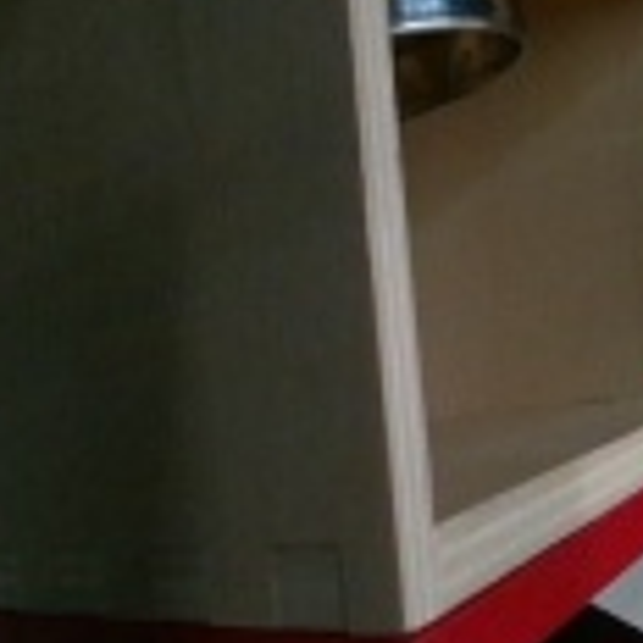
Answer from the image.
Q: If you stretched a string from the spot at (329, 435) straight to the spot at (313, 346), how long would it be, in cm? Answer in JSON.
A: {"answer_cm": 0.6}
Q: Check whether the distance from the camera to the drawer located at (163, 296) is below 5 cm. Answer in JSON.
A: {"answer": false}
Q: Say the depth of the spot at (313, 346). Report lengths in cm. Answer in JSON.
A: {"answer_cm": 7.2}
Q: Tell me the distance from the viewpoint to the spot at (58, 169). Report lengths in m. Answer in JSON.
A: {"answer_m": 0.092}
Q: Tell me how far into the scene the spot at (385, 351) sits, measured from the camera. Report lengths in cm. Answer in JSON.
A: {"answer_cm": 6.8}
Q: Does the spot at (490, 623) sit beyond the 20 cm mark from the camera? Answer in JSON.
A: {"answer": false}
